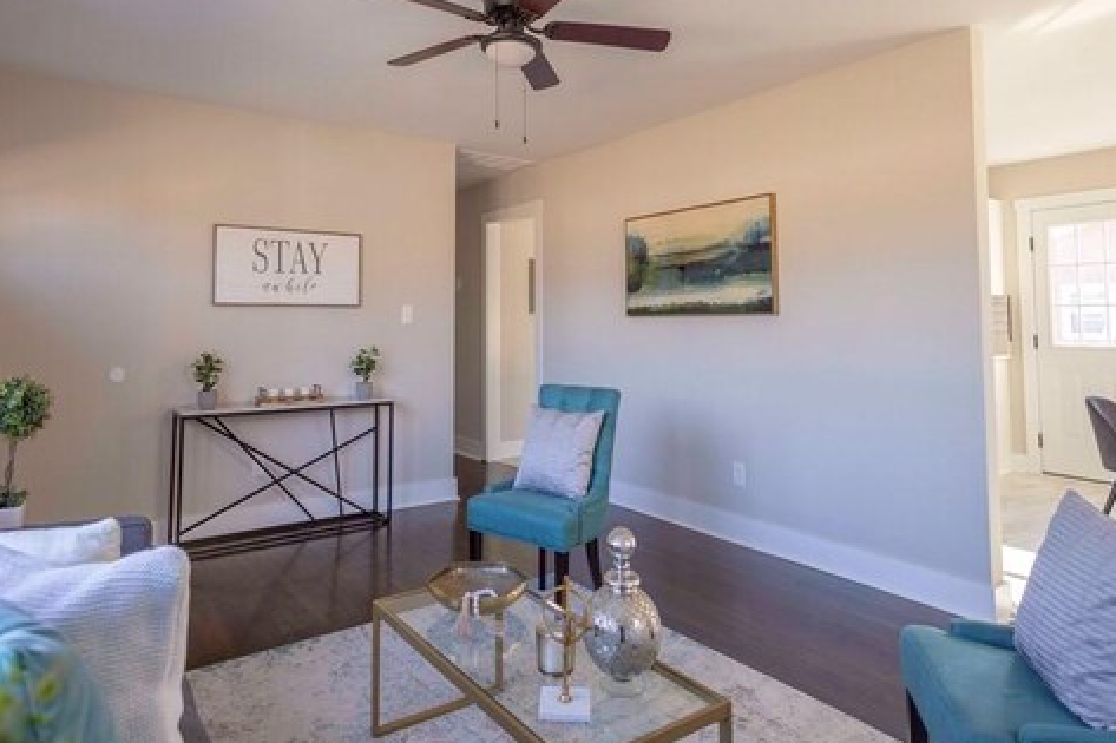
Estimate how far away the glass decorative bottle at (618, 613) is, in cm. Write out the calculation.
Opposite edges: (627, 528), (617, 682)
True size: about 36.6 cm
Size in pixels = sqrt((627 - 617)^2 + (682 - 528)^2) = 154 px
Focal length: about 720 px
Depth = focal length * true size / size in pixels = 720 * 36.6 / 154 = 171.1 cm
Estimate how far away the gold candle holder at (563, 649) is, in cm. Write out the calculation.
Opposite edges: (566, 579), (576, 721)
True size: about 35.5 cm
Size in pixels = sqrt((576 - 566)^2 + (721 - 579)^2) = 142 px
Depth = focal length * true size / size in pixels = 720 * 35.5 / 142 = 180.0 cm
